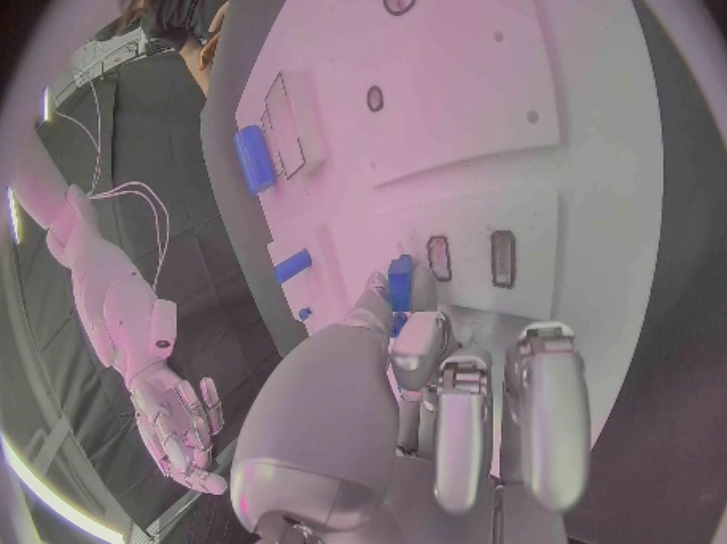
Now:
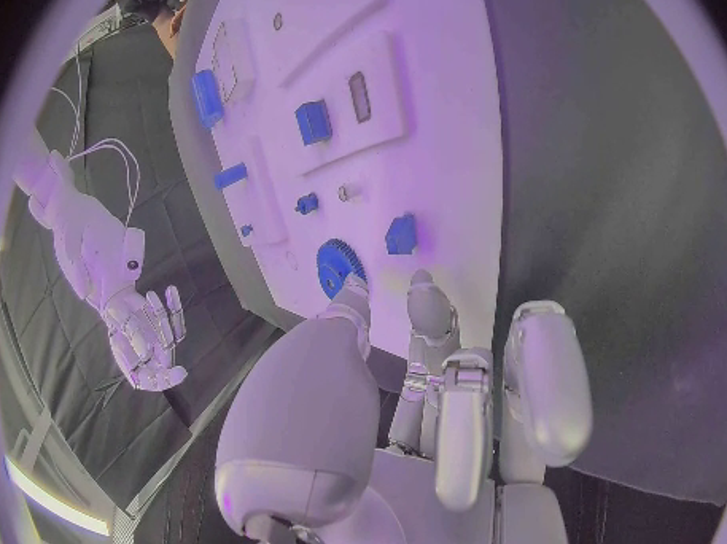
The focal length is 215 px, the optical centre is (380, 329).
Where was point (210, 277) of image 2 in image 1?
[243, 313]
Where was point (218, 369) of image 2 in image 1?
[247, 402]
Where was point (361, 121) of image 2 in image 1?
[497, 287]
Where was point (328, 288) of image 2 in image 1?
hidden
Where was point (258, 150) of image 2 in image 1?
[327, 241]
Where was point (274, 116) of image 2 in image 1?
[356, 215]
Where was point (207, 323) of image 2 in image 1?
[238, 358]
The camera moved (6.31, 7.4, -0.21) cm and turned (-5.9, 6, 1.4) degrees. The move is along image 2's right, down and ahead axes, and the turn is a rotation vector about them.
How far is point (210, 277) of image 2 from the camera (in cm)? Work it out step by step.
In image 1: (243, 313)
Lens distortion: too large to triangulate
Depth ≈ 93.4 cm
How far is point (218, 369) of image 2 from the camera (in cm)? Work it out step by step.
In image 1: (247, 402)
Lens distortion: too large to triangulate
Depth ≈ 111.8 cm
